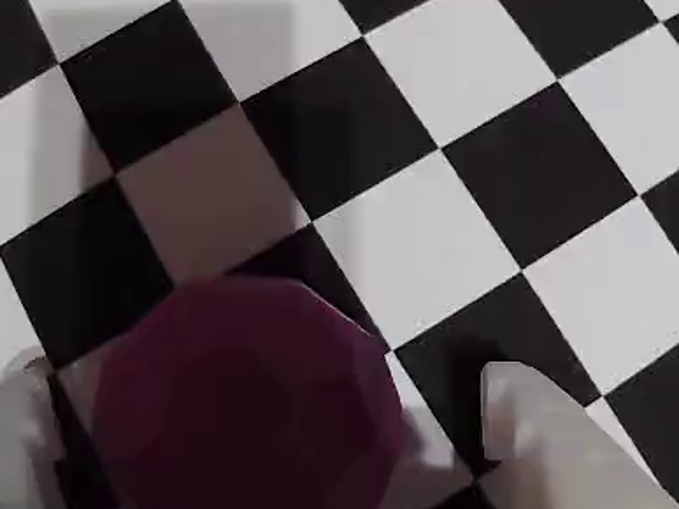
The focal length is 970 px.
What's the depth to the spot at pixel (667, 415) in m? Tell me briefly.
It's about 0.121 m away.
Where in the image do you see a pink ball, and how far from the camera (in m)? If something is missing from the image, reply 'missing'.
(246, 427), 0.094 m
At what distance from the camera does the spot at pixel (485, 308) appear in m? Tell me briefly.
I'd say 0.126 m.
